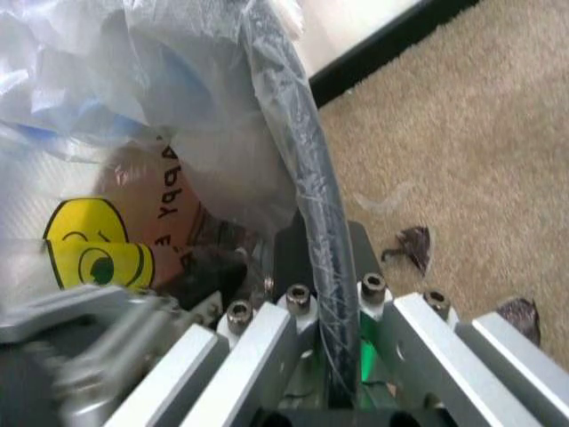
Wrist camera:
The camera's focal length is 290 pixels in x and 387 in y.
(1) Based on this photo, what's the distance between the spot at pixel (391, 100) and the spot at pixel (423, 93) in mm?
Solution: Roughly 45mm.
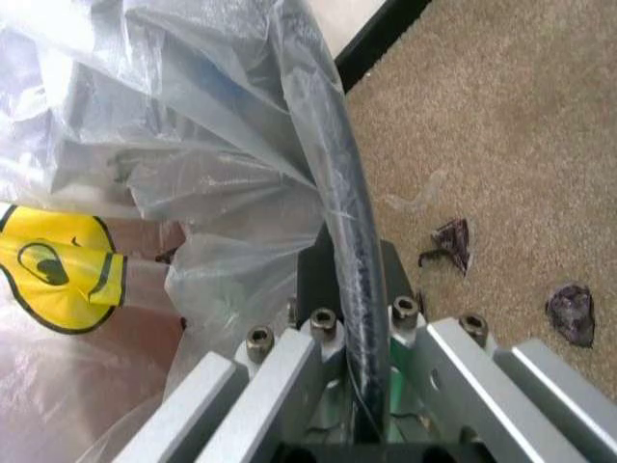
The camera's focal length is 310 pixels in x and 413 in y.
(2) Based on this photo, what's the distance between the spot at pixel (523, 63) and the spot at pixel (559, 59) in mm?
Solution: Roughly 31mm.
